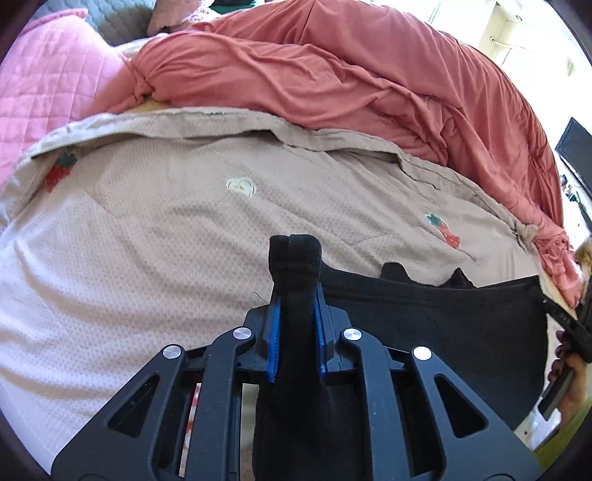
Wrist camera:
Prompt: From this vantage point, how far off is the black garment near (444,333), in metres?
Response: It's roughly 0.152 metres from the lens.

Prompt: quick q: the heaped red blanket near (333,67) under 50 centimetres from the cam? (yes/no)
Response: Yes

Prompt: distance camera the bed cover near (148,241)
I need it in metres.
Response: I'd say 0.172 metres.

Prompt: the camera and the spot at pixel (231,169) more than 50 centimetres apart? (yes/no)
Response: No

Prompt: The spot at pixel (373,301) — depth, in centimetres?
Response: The spot at pixel (373,301) sits about 15.7 centimetres away.

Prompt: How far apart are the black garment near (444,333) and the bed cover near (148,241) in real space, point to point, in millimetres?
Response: About 270 millimetres.

